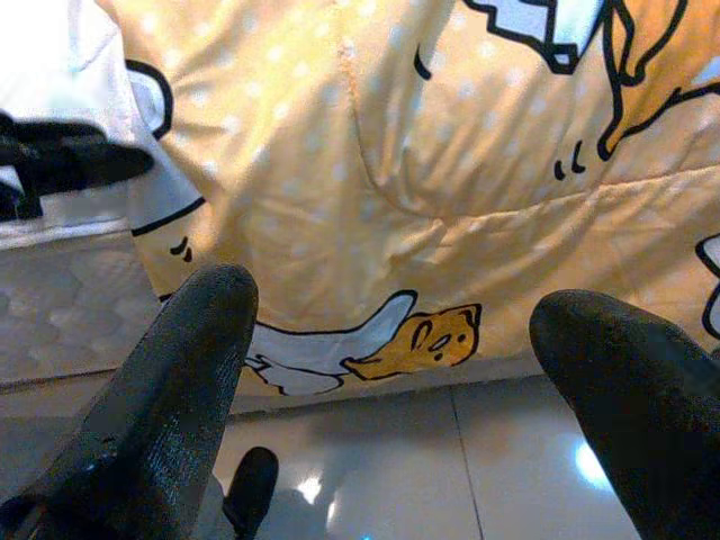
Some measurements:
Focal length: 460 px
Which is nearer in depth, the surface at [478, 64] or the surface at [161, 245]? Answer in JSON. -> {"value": "surface at [478, 64]"}
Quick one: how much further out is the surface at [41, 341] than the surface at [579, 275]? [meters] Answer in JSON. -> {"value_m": 0.067}
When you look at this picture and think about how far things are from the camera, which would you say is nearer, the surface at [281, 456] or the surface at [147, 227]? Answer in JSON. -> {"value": "surface at [147, 227]"}
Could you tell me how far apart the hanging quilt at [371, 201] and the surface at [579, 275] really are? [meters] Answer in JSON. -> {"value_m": 0.198}
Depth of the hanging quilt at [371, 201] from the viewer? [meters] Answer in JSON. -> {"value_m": 0.293}
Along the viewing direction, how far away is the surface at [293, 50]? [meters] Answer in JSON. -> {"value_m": 0.254}
